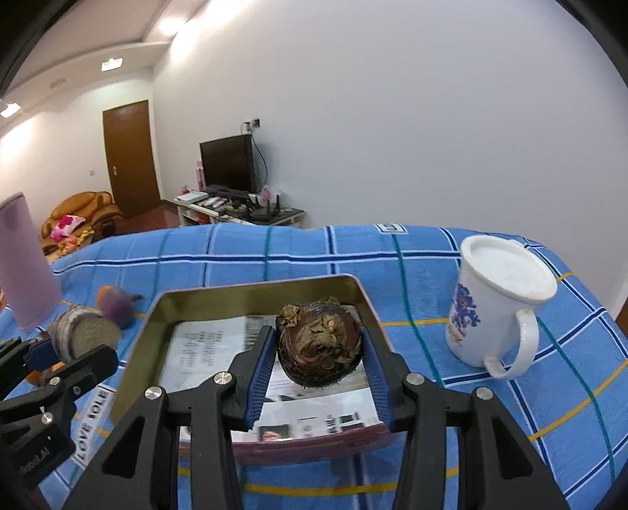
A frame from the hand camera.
- the dark brown round fruit seen at (319, 347) est. width: 0.04 metres
- the gold-lined rectangular tin seen at (251, 298) depth value: 0.23 metres
- closest between the white mug seen at (495, 306) and the dark brown round fruit seen at (319, 347): the dark brown round fruit
